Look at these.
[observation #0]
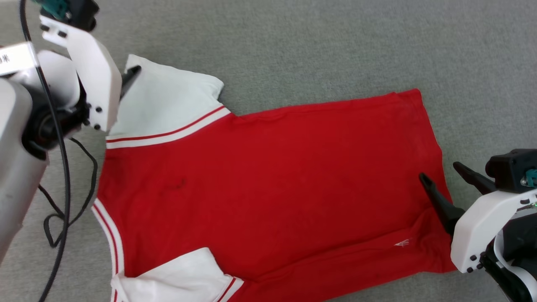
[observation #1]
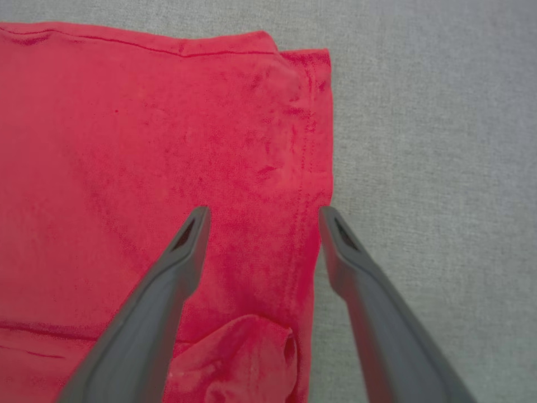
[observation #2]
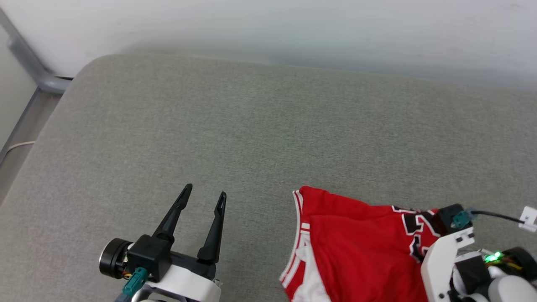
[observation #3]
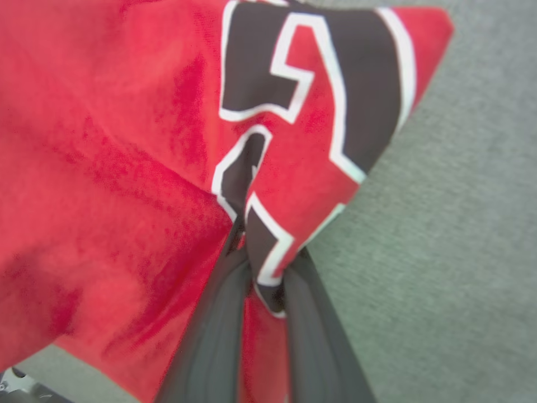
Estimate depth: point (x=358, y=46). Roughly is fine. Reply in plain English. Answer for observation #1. Roughly 19 cm from the viewpoint.
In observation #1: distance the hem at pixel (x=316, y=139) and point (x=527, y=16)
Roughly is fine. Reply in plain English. About 22 cm, straight-line.
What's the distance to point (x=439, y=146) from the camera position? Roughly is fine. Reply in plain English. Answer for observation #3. Close to 10 cm.
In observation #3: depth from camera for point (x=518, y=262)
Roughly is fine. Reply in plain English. 10 cm from the camera.
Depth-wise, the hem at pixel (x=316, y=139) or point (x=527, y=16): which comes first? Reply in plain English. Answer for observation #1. The hem at pixel (x=316, y=139) is nearer the lens.
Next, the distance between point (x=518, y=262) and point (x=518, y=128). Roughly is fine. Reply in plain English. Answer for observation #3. About 5 cm, straight-line.
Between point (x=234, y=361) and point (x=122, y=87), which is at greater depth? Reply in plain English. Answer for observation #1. Looks like point (x=122, y=87).
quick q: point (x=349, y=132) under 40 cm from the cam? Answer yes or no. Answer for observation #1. Yes
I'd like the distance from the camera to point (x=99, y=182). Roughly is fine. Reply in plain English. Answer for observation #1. Maybe 16 cm.
